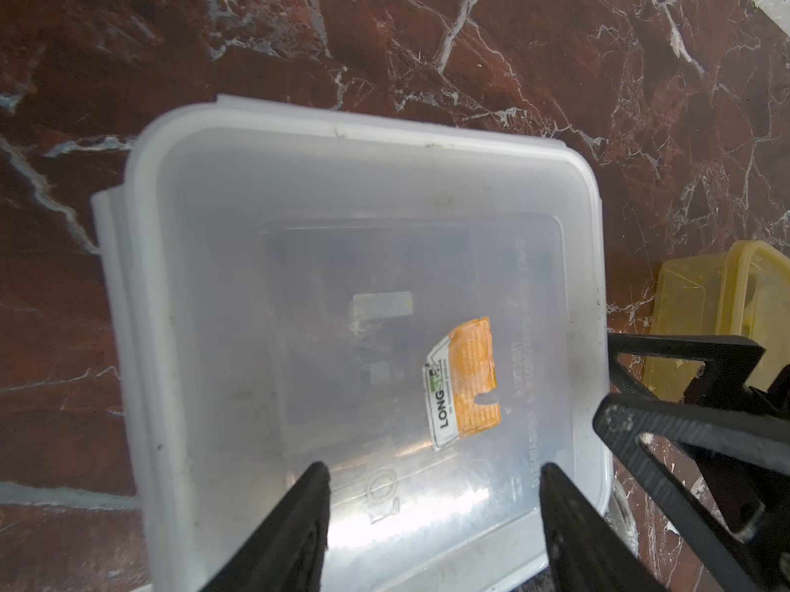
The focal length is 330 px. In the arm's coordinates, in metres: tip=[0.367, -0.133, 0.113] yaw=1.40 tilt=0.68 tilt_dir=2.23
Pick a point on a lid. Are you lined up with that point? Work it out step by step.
Lid: pixel (763, 282)
Going straight down, the gripper lands at: (351, 394)
Error right in the picture ≈ 0.337 m
Error up in the picture ≈ 0.060 m
Picture right, in the arm's axes = (cos(yaw), sin(yaw)) = (cos(1.40), sin(1.40)) = (0.170, 0.985)
Picture up, in the arm's axes = (-sin(yaw), cos(yaw)) = (-0.985, 0.170)
Move = error right × picture right + error up × picture up = 0.337 × (0.170, 0.985) + 0.060 × (-0.985, 0.170) = (-0.002, 0.342) m
New position = tip + move = (0.367, -0.133) + (-0.002, 0.342) = (0.365, 0.209) m
Distance to move = √((-0.002)² + 0.342²) = 0.342 m
Lined up (within 0.02 m)? 0.342 ≥ 0.02, so no
